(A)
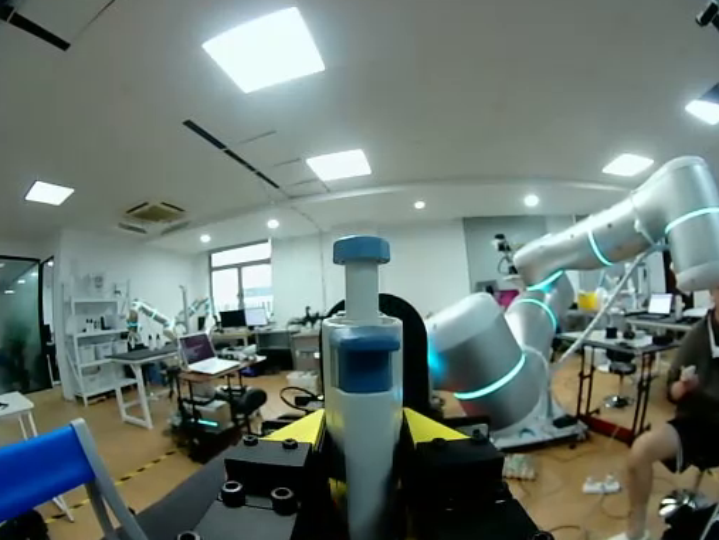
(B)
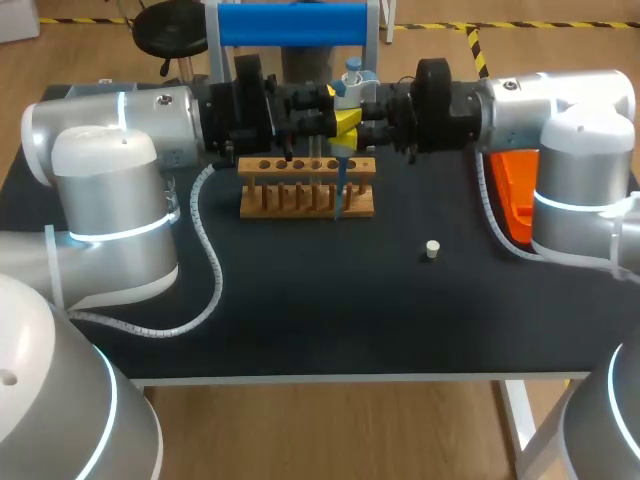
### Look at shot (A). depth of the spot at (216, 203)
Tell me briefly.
Roughly 3.72 m.

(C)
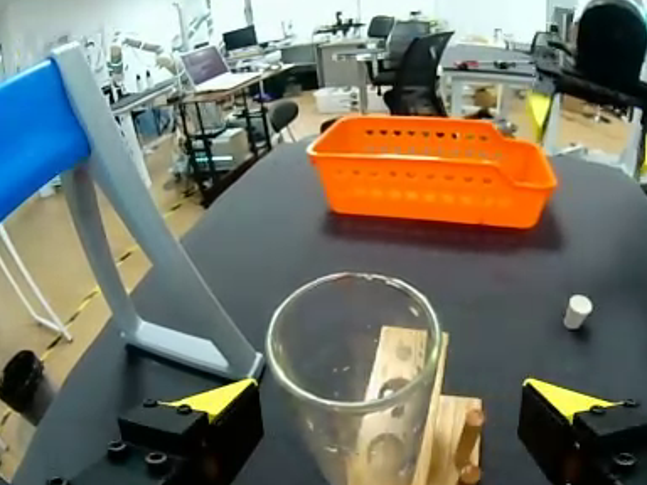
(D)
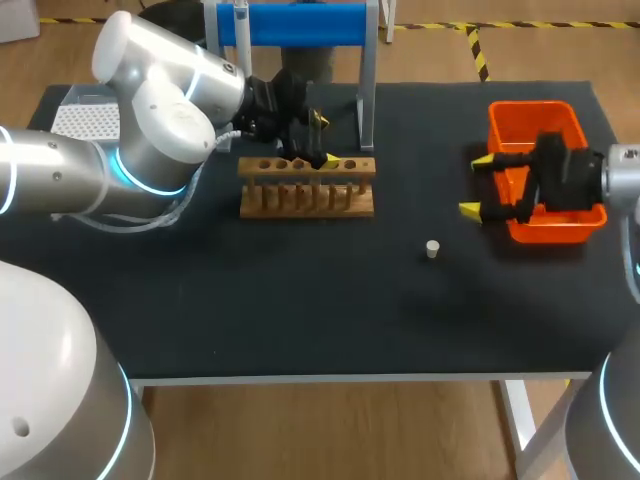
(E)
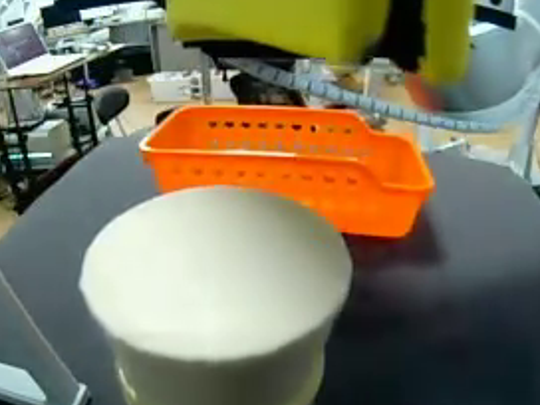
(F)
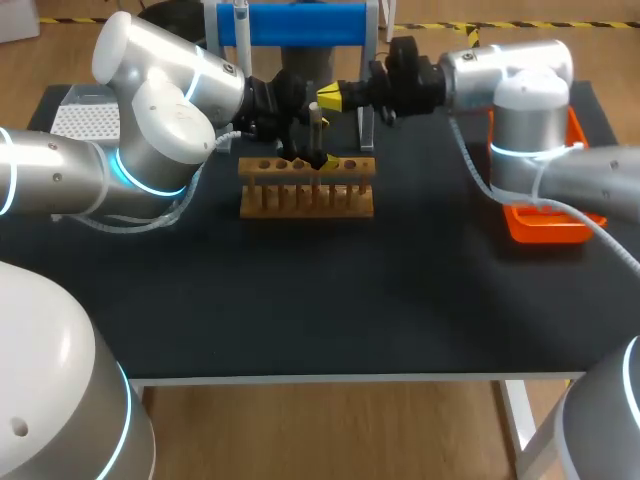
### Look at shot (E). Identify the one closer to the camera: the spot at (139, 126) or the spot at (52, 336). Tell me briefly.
That would be the spot at (52, 336).

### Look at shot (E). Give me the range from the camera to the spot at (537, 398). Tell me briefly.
It's 0.25 m away.

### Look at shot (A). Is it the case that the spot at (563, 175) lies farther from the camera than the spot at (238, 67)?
yes

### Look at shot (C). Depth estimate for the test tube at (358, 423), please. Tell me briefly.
Approximately 0.07 m.

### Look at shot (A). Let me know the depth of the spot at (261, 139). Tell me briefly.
Close to 2.44 m.

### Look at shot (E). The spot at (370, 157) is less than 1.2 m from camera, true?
yes

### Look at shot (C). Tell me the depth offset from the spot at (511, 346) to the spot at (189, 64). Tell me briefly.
It's 1.53 m farther away.

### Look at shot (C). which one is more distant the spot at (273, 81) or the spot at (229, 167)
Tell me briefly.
Probably the spot at (273, 81).

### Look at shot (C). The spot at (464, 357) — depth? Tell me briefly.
It's about 0.26 m away.

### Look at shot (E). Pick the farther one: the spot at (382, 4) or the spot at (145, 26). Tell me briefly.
The farther one is the spot at (145, 26).

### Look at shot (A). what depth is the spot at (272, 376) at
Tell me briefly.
Estimated at 4.55 m.

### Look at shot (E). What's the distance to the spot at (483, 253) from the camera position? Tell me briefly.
The depth is 0.41 m.

